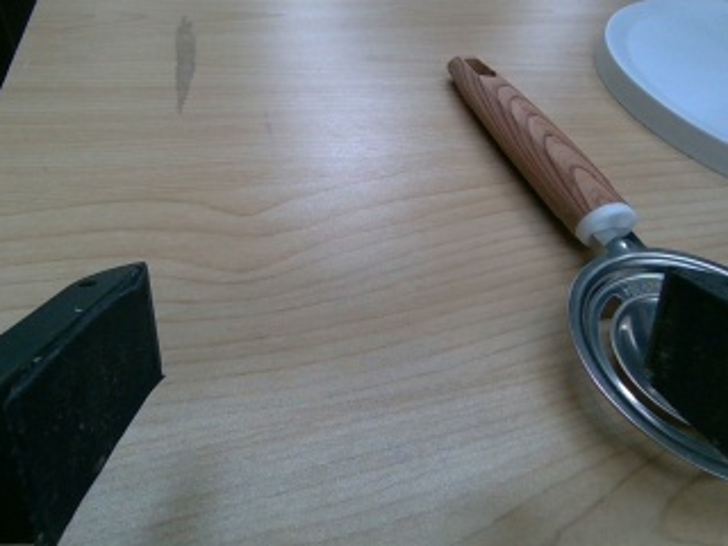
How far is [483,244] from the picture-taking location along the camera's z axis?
0.549 feet

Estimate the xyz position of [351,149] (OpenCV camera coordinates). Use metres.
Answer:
(-0.005, -0.049, 0.195)

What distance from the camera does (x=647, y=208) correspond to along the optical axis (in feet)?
0.624

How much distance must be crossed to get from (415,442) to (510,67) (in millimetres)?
210

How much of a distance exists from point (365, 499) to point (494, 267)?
84 millimetres

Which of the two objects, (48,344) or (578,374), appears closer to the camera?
(48,344)

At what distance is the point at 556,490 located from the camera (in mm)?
116

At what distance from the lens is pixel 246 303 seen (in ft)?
0.463

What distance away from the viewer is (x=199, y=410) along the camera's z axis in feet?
0.390

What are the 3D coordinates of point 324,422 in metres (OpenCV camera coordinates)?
(-0.010, 0.036, 0.121)

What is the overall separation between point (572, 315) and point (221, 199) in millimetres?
116

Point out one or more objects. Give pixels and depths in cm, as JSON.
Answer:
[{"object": "wooden handle", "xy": [540, 142], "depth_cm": 17.9}]

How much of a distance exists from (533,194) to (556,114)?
2.53 inches

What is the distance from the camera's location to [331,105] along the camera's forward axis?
0.214 meters

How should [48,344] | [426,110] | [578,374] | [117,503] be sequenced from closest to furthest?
[48,344], [117,503], [578,374], [426,110]

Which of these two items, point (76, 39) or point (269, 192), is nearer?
point (269, 192)

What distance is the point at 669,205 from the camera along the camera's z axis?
0.193m

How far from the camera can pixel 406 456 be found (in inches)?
4.62
